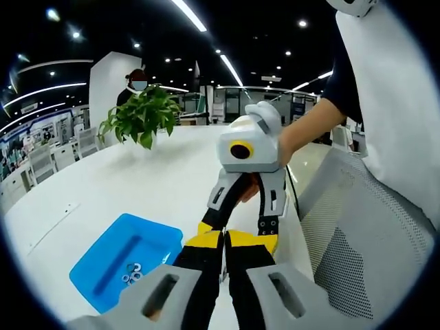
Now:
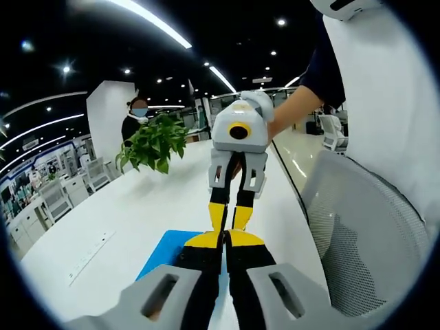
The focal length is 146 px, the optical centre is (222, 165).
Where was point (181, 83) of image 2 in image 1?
[189, 67]
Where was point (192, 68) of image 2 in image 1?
[203, 53]
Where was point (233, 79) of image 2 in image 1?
[242, 72]
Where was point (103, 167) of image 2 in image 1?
[95, 138]
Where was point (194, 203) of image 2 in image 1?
[169, 186]
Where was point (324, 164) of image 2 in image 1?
[335, 166]
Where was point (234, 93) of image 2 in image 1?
[240, 86]
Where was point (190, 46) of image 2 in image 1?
[204, 30]
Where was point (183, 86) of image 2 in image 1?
[190, 70]
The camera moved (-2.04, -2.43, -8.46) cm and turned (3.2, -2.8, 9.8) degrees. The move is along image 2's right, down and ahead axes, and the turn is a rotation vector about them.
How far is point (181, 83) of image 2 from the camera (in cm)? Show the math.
In image 1: (189, 67)
Lens distortion: too large to triangulate
Estimated depth ≈ 417.2 cm
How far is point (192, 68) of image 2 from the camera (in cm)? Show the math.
In image 1: (203, 53)
Lens distortion: too large to triangulate
Estimated depth ≈ 349.6 cm
